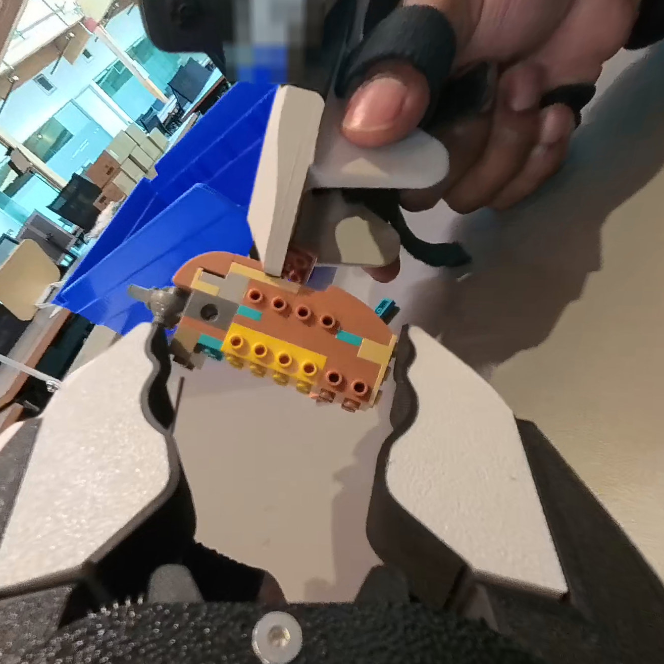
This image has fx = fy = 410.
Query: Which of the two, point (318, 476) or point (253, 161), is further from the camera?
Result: Point (253, 161).
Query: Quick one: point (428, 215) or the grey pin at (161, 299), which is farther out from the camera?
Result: Point (428, 215).
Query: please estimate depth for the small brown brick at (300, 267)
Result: 138 mm.
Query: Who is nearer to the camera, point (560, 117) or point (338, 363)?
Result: Point (338, 363).
